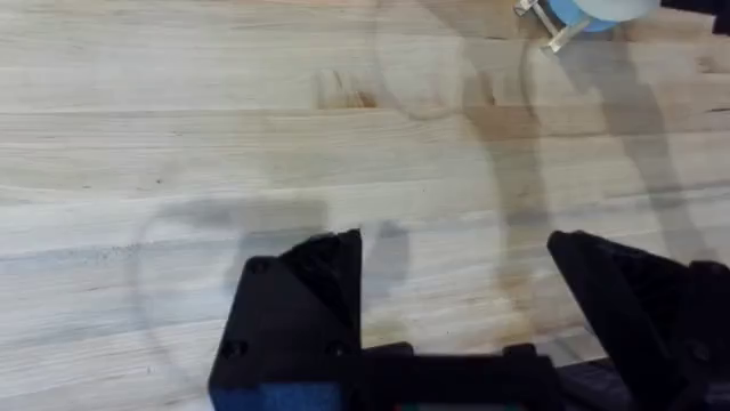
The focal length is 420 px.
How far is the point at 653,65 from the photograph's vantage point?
621 mm

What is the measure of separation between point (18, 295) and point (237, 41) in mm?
341

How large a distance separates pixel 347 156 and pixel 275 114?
96 mm

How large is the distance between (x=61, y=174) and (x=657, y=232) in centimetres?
77.0

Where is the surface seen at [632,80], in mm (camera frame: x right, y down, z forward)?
(399, -190, 611)

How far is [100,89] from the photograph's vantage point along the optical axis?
1.409ft

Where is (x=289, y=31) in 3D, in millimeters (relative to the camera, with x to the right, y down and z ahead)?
(-84, -206, 482)

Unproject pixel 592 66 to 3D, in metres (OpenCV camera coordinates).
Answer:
(0.329, -0.204, 0.592)

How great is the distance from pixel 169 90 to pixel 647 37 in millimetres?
670

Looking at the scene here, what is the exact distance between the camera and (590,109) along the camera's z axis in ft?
1.934

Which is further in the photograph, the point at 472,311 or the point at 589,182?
the point at 589,182

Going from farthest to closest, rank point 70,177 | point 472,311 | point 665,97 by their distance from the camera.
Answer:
point 665,97 > point 472,311 > point 70,177

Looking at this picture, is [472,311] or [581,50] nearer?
[472,311]

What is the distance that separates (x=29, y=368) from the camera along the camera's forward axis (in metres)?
0.406

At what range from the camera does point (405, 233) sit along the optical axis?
512 millimetres

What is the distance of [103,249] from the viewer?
0.426 m

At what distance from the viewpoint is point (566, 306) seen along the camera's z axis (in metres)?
0.570

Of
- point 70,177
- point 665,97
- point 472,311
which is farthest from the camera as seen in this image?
point 665,97

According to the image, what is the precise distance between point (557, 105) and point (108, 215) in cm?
57.1

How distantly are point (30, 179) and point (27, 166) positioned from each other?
0.045 ft

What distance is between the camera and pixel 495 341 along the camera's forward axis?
54.1 centimetres

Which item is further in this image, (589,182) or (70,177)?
(589,182)

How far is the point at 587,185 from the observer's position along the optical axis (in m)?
0.585
